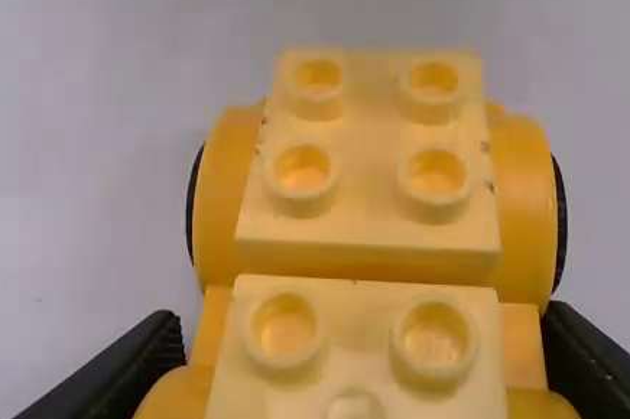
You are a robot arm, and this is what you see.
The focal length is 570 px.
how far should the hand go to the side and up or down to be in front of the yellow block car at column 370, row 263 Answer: right by 0.1 centimeters, up by 2.7 centimeters
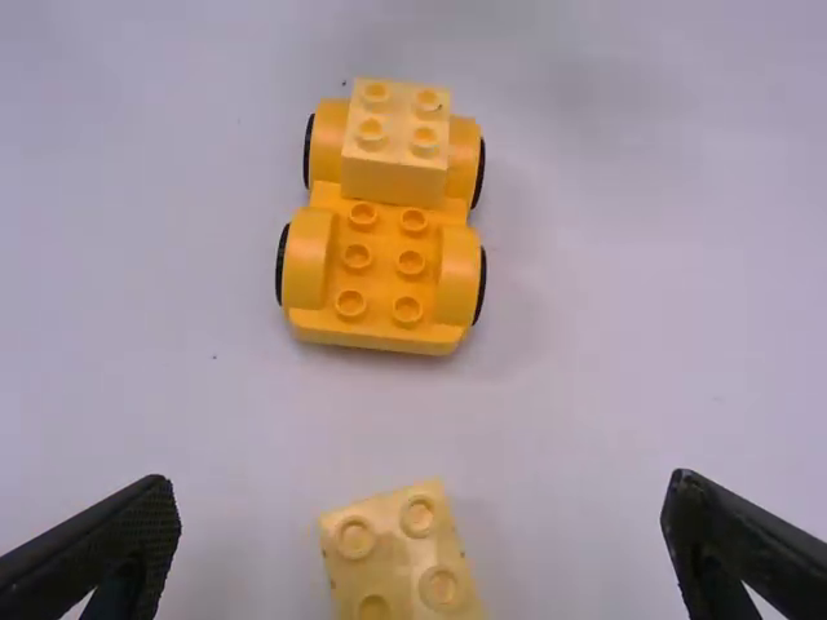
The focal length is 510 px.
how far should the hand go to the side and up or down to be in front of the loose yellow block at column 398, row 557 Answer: left by 0.5 centimeters, down by 2.9 centimeters
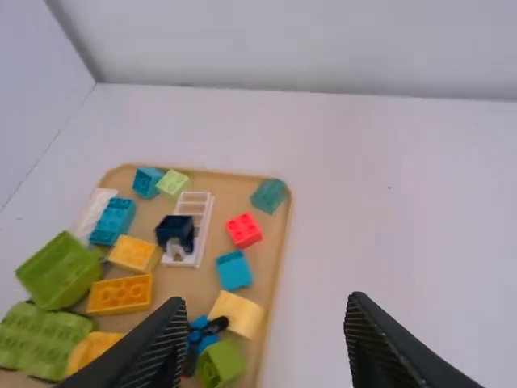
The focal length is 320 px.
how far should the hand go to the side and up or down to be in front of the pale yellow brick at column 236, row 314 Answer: left by 2.9 centimeters, down by 16.3 centimeters
